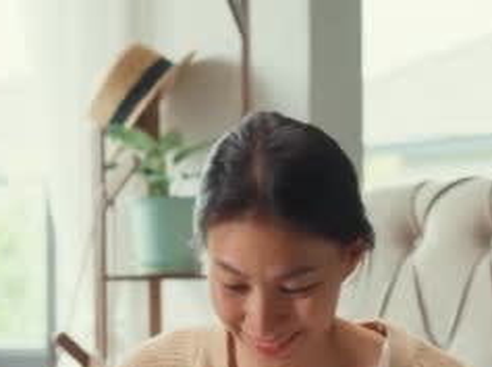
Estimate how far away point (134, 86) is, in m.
3.752
